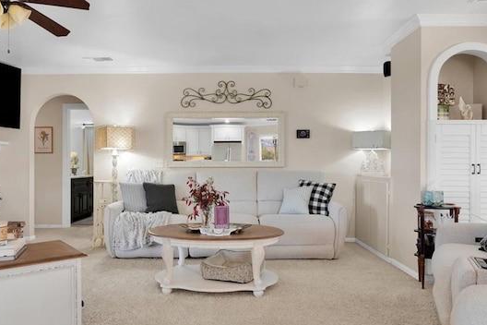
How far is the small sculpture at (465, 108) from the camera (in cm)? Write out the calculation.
Endpoints: (460, 96), (468, 120)
True span ≈ 24.2 cm
Span in the image = √((468 − 460)² + (120 − 96)²) = 25 px
Focal length ≈ 360 px
Depth = focal length × true span ÷ span in the image = 360 × 24.2 ÷ 25 = 348.5 cm
